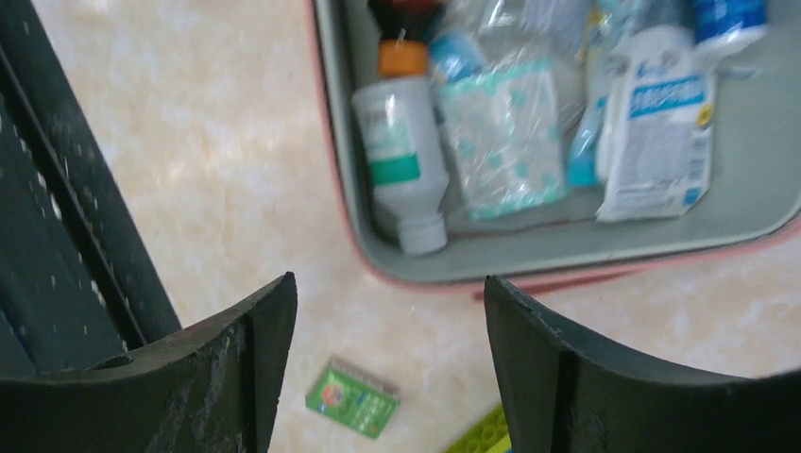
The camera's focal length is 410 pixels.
Q1. Find: distance between gripper tips and the white bottle seen at (393, 106). (in millimetres) A rough figure will do.
A1. about 115 mm

